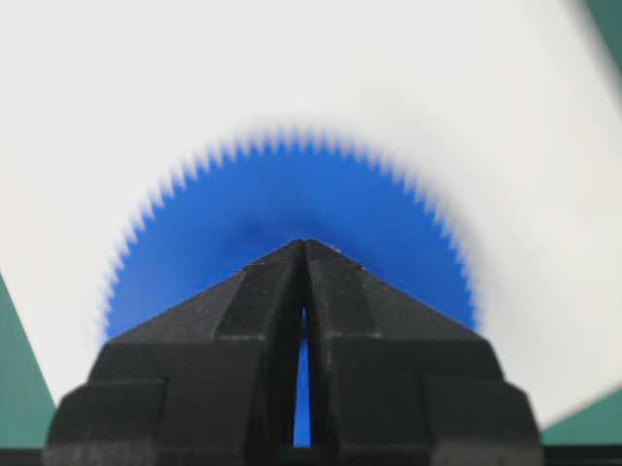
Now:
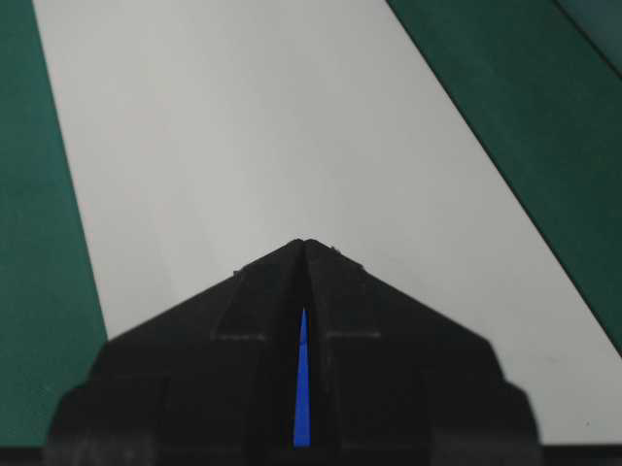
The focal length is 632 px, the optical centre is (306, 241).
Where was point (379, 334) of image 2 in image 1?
on the gripper
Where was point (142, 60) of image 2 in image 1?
out of view
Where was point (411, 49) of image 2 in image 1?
out of view
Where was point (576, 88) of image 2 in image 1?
out of view
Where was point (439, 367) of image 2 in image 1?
on the gripper
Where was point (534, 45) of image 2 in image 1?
out of view
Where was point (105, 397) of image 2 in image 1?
on the gripper
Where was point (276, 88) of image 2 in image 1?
out of view
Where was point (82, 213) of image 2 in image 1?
out of view
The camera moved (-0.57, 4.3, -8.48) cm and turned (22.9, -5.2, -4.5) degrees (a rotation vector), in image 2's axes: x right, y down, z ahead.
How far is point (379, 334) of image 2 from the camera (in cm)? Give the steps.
In image 1: it moves with the camera, so can't triangulate
Depth by eye: about 9.0 cm
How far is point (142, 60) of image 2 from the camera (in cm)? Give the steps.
In image 1: out of view, so can't triangulate
Depth by eye: about 40.4 cm
